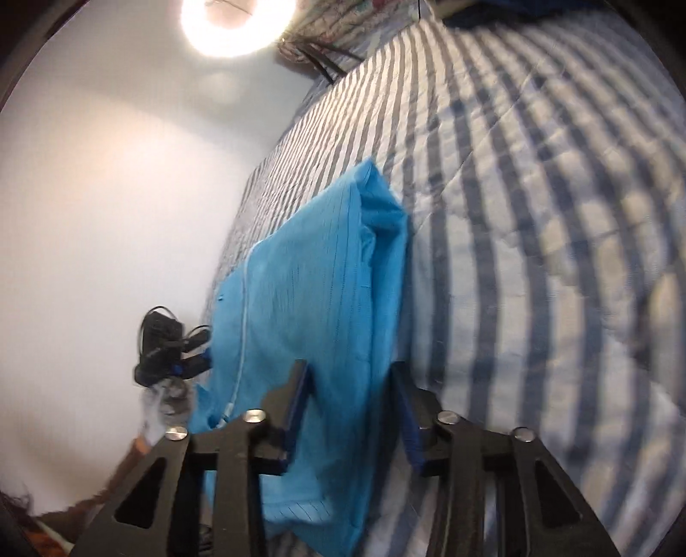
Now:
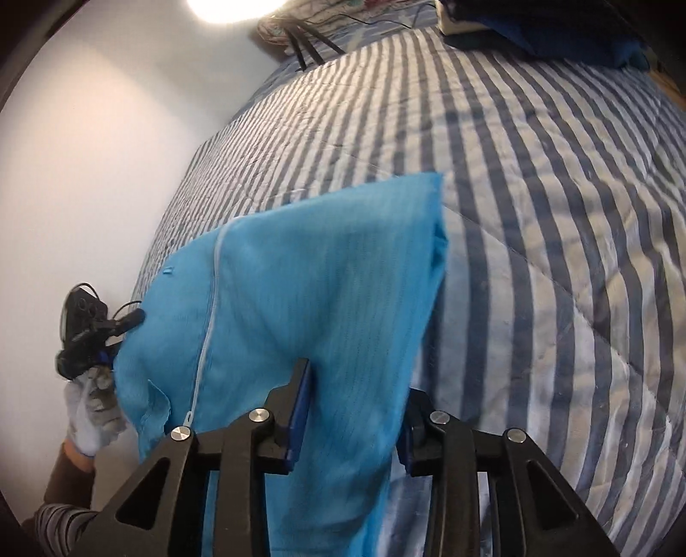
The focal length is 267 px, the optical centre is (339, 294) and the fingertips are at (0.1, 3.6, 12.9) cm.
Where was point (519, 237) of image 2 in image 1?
[533, 238]
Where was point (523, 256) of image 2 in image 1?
[543, 265]
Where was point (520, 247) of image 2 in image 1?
[537, 251]
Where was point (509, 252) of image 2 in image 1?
[526, 262]
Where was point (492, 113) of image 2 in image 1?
[498, 92]
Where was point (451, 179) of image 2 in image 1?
[457, 180]
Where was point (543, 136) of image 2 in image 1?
[557, 104]
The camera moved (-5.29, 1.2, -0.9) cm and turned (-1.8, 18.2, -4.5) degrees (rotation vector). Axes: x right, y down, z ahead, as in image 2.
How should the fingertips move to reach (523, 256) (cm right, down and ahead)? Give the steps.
Same point in image 1: (543, 265)
Lens distortion: too large to triangulate
Depth by eye ≈ 13.2 cm
Right of the camera ≈ 11.1 cm
Down from the camera ≈ -2.3 cm
Offset = (right, down, depth) − fingertips = (11.1, -2.3, 13.2) − (0.1, 3.6, 12.9) = (11.0, -5.9, 0.3) cm
Would closing now pinch that exact spot? no
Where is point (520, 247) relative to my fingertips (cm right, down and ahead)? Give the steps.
Same point in image 1: (537, 251)
Lens distortion: too large to triangulate
Depth by eye ≈ 13.4 cm
Right of the camera ≈ 11.1 cm
Down from the camera ≈ -2.9 cm
Offset = (right, down, depth) − fingertips = (11.1, -2.9, 13.4) − (0.1, 3.6, 12.9) = (11.0, -6.5, 0.5) cm
Would closing now pinch that exact spot? no
